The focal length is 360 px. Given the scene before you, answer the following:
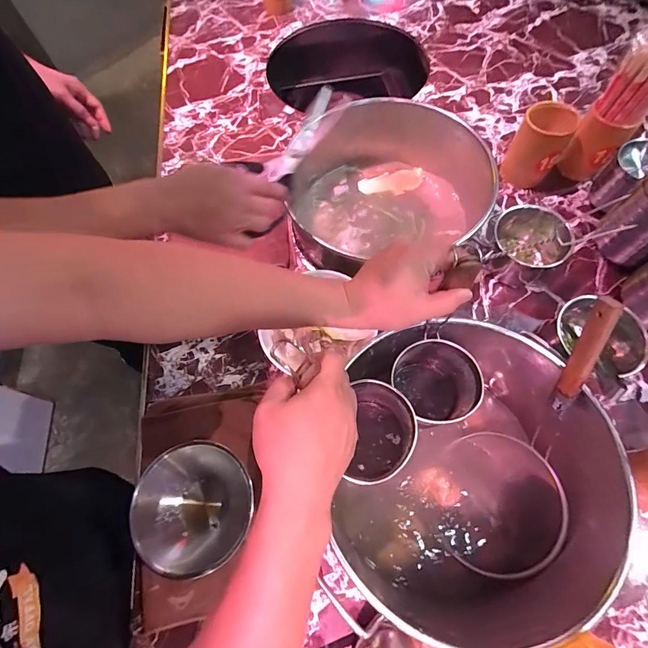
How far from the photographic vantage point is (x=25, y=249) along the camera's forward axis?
262 mm

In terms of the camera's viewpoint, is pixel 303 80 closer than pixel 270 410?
No

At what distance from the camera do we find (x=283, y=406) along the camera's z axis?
289 millimetres

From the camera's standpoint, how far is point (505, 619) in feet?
1.502

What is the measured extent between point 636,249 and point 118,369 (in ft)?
5.267

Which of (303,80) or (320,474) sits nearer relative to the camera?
(320,474)

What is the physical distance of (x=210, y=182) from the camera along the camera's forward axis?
42.9 centimetres

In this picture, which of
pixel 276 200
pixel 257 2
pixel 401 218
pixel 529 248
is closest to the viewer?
pixel 276 200

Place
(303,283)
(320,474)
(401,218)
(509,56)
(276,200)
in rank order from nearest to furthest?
(320,474) → (303,283) → (276,200) → (401,218) → (509,56)

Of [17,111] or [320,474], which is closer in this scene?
[320,474]

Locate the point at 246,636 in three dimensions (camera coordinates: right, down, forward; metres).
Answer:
(-0.049, 0.198, 0.231)

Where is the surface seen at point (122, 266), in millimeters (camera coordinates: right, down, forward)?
(-162, -46, 292)

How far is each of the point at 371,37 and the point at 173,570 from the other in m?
1.294

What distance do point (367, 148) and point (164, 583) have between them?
2.677 feet

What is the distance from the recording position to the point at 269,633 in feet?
0.767

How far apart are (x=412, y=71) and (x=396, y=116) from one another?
779mm

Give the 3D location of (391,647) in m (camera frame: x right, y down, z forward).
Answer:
(0.074, 0.353, 0.396)

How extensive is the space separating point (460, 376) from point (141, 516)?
1.535 ft

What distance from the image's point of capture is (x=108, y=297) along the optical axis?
288 millimetres

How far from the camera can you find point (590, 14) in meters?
0.942

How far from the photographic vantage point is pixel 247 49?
95.2 cm

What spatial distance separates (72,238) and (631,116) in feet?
2.697

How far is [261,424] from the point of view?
0.280 meters
